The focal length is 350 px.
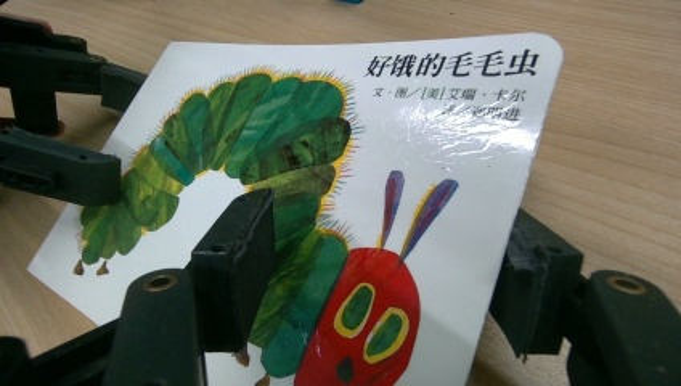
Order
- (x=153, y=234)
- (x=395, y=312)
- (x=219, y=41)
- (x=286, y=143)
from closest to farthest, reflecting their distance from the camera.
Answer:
(x=395, y=312), (x=286, y=143), (x=153, y=234), (x=219, y=41)

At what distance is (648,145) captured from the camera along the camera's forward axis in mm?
130

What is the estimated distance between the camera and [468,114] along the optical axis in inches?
3.28

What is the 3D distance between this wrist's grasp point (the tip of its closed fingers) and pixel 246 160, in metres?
0.042

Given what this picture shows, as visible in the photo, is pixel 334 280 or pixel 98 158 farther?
pixel 98 158

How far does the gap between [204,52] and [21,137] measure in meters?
0.080

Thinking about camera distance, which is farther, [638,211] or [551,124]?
[551,124]

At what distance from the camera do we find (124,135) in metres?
0.168

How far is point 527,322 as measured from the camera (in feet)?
0.213

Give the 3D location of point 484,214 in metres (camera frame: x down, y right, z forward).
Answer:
(0.005, 0.030, 0.073)

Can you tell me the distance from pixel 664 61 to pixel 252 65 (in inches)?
6.73

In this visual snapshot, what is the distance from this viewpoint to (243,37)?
235 millimetres

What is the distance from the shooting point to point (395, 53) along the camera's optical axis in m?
0.101

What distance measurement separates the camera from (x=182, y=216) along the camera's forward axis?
0.397 feet

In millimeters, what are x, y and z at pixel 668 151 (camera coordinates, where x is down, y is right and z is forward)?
(-15, 121, 127)

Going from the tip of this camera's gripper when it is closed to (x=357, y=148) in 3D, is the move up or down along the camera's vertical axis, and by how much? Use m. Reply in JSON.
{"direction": "up", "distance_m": 0.018}

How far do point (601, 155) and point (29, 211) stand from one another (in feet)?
0.948

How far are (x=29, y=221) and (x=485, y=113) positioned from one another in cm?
24.2

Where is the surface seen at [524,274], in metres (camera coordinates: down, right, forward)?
(0.015, 0.035, 0.065)

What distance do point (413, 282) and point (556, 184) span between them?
3.53 inches

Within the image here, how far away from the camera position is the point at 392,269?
0.078 m

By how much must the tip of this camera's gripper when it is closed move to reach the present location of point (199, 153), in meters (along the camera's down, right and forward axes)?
(-0.021, -0.062, 0.020)

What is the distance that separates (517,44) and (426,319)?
68 millimetres

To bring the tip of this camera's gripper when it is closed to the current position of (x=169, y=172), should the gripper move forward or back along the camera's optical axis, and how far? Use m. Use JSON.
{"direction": "forward", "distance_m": 0.032}

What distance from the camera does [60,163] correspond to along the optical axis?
0.128m

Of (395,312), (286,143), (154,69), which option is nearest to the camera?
(395,312)

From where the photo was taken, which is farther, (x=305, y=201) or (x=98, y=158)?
(x=98, y=158)
